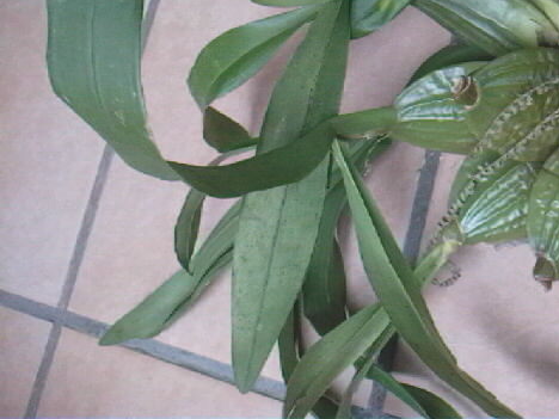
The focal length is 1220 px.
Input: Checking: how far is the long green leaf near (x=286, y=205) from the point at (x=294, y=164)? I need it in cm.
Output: 4.6 cm
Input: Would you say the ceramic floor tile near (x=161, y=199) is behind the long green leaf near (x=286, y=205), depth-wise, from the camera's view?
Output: yes
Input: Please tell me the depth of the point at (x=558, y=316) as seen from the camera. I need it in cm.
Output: 67.4 cm
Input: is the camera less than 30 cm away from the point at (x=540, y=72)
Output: no
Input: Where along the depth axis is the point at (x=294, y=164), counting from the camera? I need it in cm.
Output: 60.4 cm
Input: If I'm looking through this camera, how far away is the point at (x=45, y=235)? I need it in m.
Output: 0.918 m
